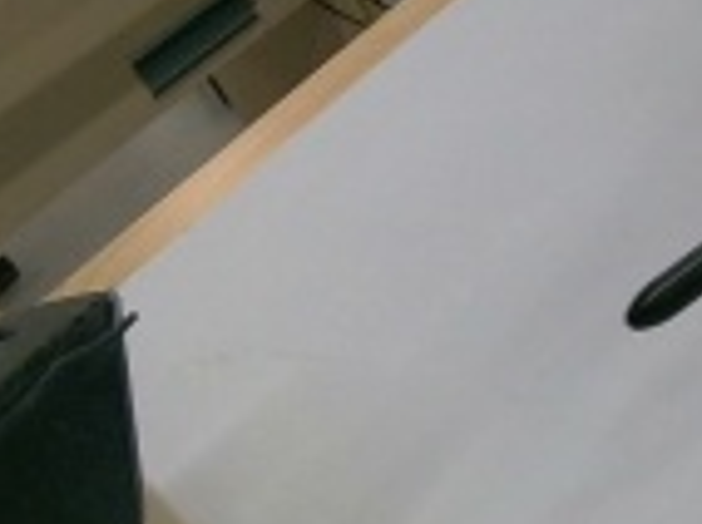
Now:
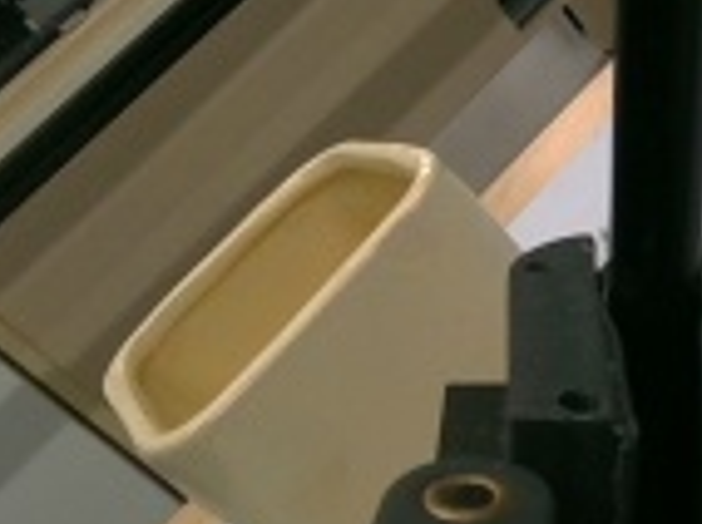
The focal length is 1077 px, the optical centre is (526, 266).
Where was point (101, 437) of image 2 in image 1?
out of view
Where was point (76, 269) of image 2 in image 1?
out of view
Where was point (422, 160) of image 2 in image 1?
out of view
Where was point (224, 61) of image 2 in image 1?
out of view
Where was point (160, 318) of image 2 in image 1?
out of view
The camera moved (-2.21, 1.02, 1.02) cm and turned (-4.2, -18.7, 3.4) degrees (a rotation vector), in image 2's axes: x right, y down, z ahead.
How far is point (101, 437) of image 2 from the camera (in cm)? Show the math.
Match in image 1: out of view, so can't triangulate
Depth ≈ 139.8 cm
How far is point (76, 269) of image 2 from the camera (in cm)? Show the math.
Match in image 1: out of view, so can't triangulate
Depth ≈ 136.0 cm
